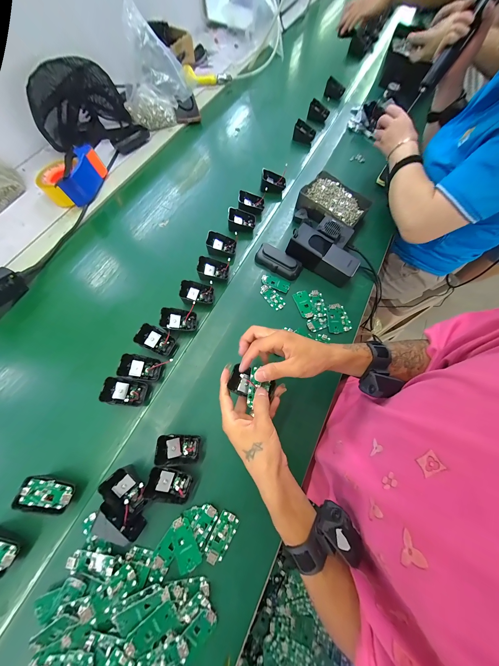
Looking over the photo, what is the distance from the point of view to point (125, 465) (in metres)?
0.356

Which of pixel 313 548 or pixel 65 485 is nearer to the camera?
pixel 313 548

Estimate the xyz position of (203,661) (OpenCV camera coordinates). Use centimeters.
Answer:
(-6.1, 44.1, 29.7)

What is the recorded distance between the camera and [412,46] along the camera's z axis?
2.379 ft

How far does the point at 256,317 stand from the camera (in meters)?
0.473

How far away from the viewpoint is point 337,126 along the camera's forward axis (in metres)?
0.723

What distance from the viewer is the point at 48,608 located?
0.298m

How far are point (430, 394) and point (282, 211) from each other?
1.683 ft

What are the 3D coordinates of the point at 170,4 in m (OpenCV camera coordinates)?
(-0.314, -1.300, 0.874)

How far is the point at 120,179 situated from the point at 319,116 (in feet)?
2.182

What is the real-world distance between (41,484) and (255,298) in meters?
0.473

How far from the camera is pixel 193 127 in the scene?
717 mm

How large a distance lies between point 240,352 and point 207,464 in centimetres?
19.8

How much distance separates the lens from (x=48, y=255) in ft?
1.681

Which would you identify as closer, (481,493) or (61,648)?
(481,493)

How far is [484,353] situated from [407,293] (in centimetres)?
61.3

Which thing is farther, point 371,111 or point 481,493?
point 371,111

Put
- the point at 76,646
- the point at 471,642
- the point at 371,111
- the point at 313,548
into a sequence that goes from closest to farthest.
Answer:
1. the point at 471,642
2. the point at 313,548
3. the point at 76,646
4. the point at 371,111

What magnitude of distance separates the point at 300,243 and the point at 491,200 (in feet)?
1.180

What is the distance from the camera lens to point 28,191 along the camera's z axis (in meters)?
0.570

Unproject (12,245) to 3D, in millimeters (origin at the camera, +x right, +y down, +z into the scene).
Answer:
(-567, -210, 528)

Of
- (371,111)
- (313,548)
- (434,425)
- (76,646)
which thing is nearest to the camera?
(434,425)

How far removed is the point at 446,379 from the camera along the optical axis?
24.9 cm
